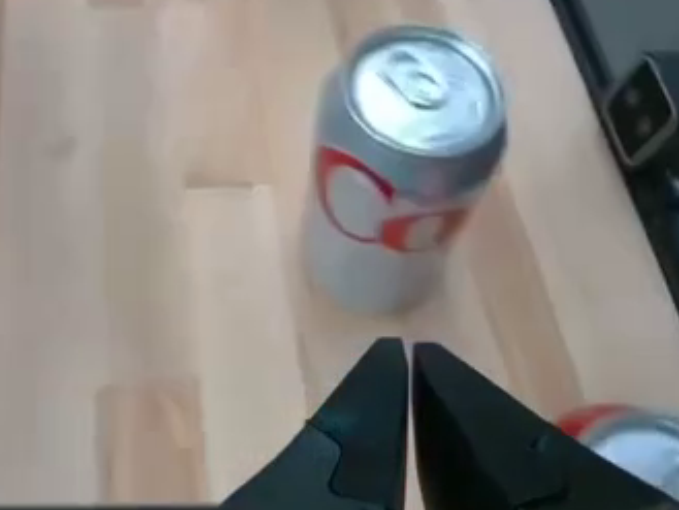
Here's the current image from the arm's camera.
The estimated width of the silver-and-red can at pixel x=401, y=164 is 6cm.
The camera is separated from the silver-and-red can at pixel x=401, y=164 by 21cm.
